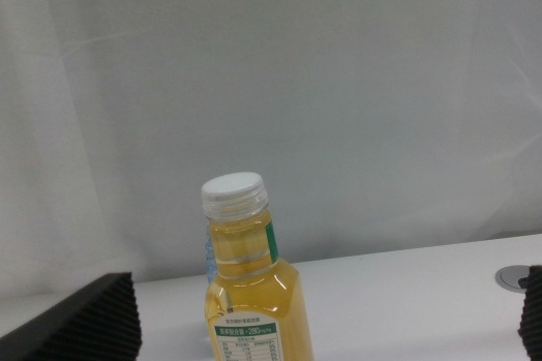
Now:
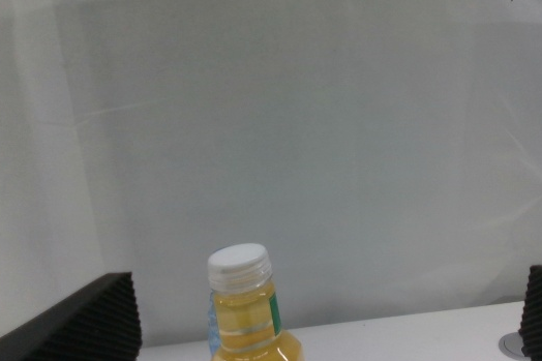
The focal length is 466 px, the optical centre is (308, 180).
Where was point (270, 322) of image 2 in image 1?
[267, 251]
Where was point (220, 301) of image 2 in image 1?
[216, 229]
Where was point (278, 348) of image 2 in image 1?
[275, 275]
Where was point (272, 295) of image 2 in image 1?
[268, 223]
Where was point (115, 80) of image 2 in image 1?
[100, 5]
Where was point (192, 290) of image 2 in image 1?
[190, 226]
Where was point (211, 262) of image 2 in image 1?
[205, 189]
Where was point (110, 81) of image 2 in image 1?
[94, 7]
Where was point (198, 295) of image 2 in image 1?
[195, 231]
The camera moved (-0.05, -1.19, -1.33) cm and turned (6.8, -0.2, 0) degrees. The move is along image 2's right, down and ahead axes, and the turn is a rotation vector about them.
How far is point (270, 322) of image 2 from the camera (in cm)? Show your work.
In image 1: (267, 251)
Lens distortion: small
With the camera's turn undone = (267, 251) rotated by (-6.8, 0.2, 0) degrees = (268, 309)
Parallax in y = 309 - 322 = -13 px
Pixels from centre = 309 - 180 = 129 px
Depth = (focal length * move down - pixels from centre * move ahead) / parallax = (466 * (-1.19) - 129 * (-1.33)) / (-13) = (-554.54 - (-171.57)) / (-13) = -382.97 / (-13) = 29.5 cm
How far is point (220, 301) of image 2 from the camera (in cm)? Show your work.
In image 1: (216, 229)
Lens distortion: small
With the camera's turn undone = (216, 229) rotated by (-6.8, 0.2, 0) degrees = (216, 286)
Parallax in y = 286 - 301 = -15 px
Pixels from centre = 286 - 180 = 106 px
Depth = (focal length * move down - pixels from centre * move ahead) / parallax = (466 * (-1.19) - 106 * (-1.33)) / (-15) = (-554.54 - (-140.98)) / (-15) = -413.56 / (-15) = 27.6 cm
